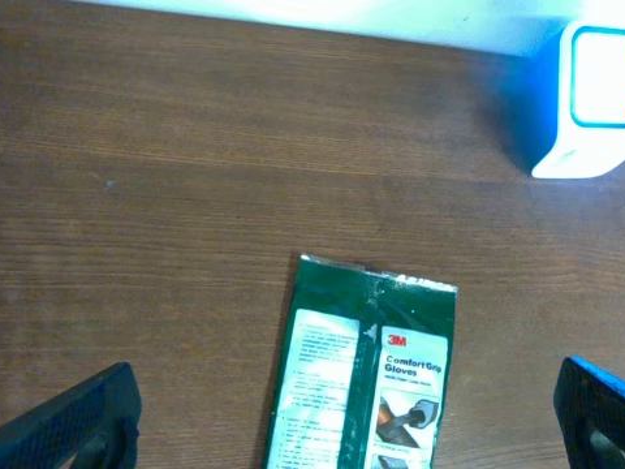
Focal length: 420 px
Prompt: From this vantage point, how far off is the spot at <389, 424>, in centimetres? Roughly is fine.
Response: roughly 33 cm

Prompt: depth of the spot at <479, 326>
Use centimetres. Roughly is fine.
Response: roughly 36 cm

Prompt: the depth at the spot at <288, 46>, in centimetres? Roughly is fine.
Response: roughly 41 cm

